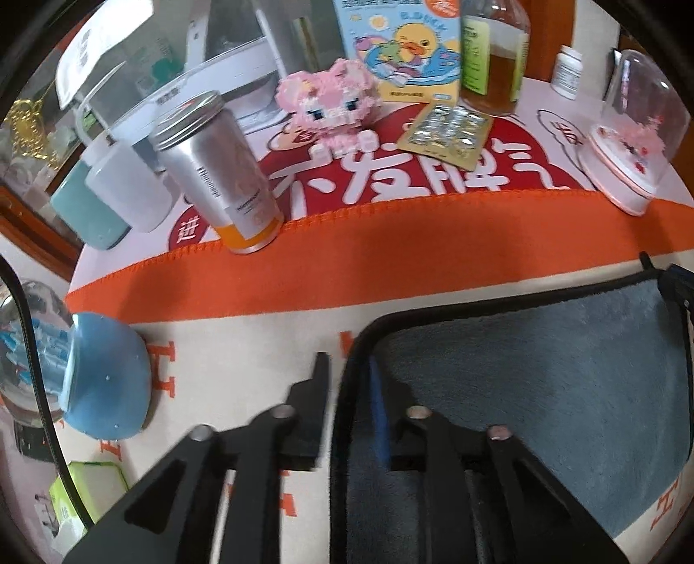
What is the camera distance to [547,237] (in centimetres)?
15.5

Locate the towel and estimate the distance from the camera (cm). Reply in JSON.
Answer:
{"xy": [533, 372], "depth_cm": 11.4}

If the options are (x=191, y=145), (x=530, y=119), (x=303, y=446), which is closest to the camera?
(x=303, y=446)

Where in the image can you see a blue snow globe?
(87, 372)

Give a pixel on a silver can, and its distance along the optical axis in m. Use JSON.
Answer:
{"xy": [221, 173], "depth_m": 0.134}

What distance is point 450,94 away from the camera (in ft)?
0.731

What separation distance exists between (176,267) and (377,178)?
0.621 feet

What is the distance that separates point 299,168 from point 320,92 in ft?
0.251

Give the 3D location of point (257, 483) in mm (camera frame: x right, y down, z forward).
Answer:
(-21, 44, 48)

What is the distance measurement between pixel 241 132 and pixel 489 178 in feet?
0.624

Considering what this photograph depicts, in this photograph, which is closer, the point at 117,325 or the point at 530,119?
the point at 117,325

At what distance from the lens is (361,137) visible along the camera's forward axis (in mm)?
205

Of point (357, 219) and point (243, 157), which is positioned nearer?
point (243, 157)

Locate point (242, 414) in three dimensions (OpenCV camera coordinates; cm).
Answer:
(-6.4, 7.5, 14.5)

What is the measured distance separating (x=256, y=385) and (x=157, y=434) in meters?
0.104

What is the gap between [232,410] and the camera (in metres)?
0.147

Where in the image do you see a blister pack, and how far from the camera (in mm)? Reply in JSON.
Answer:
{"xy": [451, 132], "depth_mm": 205}

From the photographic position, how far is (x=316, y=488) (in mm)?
122

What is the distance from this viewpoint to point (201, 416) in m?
0.148

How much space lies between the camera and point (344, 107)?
177 mm

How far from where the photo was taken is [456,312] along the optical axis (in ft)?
0.439
